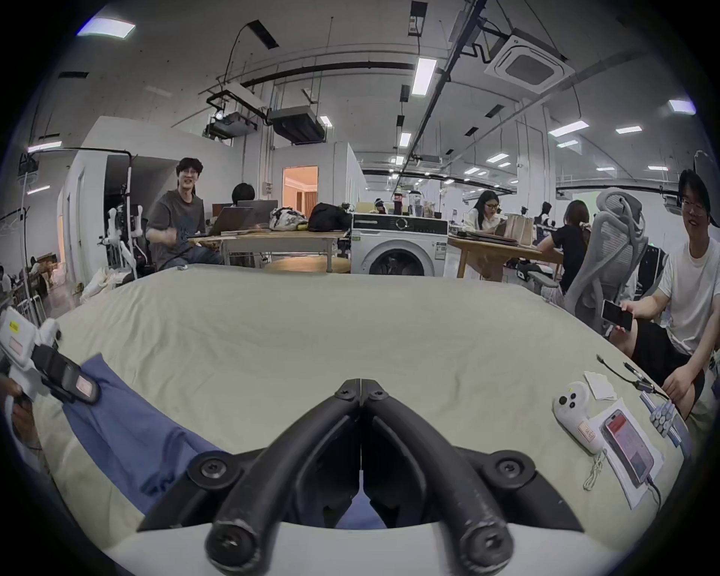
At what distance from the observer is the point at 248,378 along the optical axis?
29.4cm

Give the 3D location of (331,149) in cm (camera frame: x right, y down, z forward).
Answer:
(-81.7, -396.1, 527.6)

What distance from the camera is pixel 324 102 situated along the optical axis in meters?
5.044

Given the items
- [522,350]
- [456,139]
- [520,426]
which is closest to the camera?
[520,426]

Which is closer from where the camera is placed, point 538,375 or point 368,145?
point 538,375

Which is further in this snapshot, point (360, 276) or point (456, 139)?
point (456, 139)

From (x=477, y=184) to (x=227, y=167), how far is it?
8300 mm

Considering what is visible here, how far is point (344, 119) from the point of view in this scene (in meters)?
5.860

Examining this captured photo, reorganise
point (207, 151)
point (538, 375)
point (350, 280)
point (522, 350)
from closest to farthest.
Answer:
point (538, 375) < point (522, 350) < point (350, 280) < point (207, 151)

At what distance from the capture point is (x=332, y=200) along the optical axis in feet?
18.914

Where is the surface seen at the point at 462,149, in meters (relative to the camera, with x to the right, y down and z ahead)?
(4.002, -5.427, 6.611)

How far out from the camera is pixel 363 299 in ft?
2.170

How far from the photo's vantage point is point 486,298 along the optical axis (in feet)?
2.328

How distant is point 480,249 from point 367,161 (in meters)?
7.483

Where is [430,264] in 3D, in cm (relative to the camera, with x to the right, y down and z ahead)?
(43.1, -14.5, 126.2)

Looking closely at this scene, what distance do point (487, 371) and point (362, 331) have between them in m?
0.274

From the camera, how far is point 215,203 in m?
4.102

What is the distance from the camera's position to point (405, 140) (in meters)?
5.670

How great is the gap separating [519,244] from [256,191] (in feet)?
19.930

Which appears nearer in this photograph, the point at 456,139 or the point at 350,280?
the point at 350,280

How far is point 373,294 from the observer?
70.6cm

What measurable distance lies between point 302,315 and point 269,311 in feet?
0.315

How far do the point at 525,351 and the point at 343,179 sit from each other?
6.214m
